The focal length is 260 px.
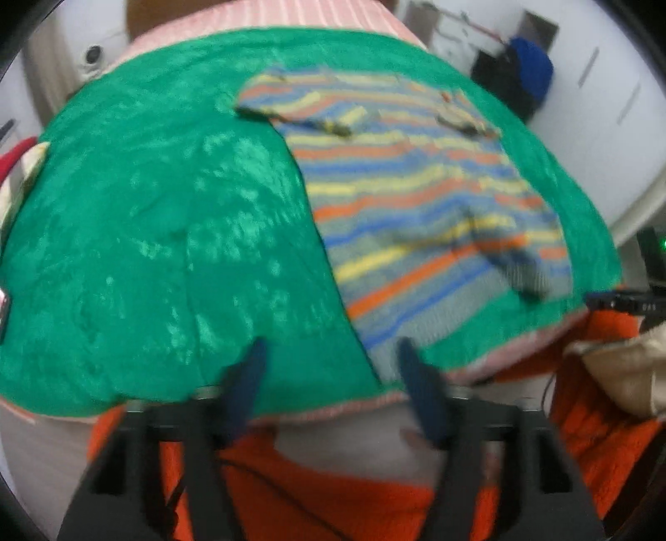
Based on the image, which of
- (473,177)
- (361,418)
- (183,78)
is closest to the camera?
(473,177)

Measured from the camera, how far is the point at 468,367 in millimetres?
193

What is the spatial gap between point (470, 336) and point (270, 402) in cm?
17.0

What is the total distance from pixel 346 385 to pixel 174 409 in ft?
0.42

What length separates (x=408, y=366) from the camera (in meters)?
0.10

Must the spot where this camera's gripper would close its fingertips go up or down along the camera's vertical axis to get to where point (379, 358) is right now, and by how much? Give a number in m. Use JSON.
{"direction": "down", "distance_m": 0.024}

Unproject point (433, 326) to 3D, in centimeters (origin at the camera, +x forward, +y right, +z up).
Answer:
(18.8, 8.0, -4.0)

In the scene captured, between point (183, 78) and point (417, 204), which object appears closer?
point (417, 204)

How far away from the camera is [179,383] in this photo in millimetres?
143

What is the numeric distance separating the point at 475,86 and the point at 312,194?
740 millimetres

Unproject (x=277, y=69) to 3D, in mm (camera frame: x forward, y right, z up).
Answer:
(306, -88, 328)

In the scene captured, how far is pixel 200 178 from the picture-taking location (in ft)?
0.72

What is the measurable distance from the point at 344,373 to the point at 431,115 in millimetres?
419

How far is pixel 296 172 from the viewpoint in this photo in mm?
235

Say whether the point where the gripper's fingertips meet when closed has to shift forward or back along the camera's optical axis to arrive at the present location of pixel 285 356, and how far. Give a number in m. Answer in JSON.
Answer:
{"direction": "forward", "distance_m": 0.037}

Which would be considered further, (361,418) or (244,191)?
(361,418)

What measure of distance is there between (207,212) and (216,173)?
52mm

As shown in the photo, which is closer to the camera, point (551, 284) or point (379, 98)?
point (551, 284)

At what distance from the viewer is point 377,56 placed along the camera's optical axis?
505 mm

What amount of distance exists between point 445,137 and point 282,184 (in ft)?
0.82

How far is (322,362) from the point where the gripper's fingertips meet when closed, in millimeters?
49

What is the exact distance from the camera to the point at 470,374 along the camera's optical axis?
0.639 ft

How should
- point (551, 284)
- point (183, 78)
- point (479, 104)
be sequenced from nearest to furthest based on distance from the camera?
point (551, 284), point (183, 78), point (479, 104)

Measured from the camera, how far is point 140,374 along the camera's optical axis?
0.14m

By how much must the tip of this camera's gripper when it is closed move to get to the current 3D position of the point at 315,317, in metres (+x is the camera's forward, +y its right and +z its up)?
(0.051, -0.012, 0.005)

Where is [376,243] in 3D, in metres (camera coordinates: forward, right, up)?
(0.211, 0.037, 0.027)

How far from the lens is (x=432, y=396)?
0.257ft
